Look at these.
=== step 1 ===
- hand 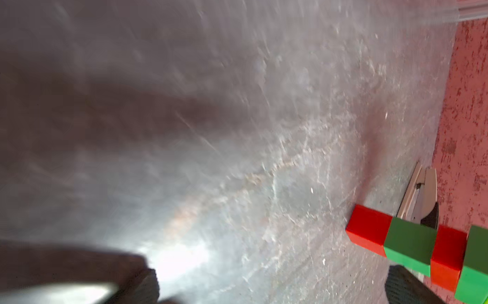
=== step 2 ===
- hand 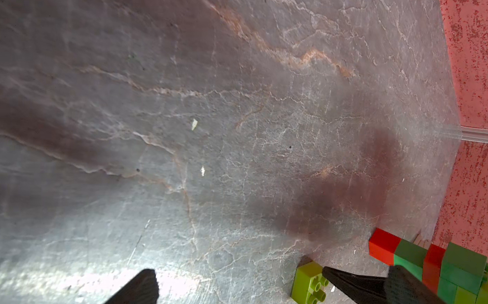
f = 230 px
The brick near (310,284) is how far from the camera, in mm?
233 millimetres
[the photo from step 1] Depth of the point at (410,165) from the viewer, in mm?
405 millimetres
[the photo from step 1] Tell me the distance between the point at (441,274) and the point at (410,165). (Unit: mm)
279 millimetres
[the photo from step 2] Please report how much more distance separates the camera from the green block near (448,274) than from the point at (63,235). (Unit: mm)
146 millimetres
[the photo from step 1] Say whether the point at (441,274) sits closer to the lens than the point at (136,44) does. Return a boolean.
false
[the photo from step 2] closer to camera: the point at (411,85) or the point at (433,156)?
the point at (411,85)
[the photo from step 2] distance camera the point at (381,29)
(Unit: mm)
260 millimetres
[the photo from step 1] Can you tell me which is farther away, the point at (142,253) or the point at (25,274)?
the point at (142,253)
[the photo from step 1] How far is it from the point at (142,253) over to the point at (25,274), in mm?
32 millimetres
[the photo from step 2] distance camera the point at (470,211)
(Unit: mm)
667 millimetres
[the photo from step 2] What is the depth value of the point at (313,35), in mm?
193 millimetres
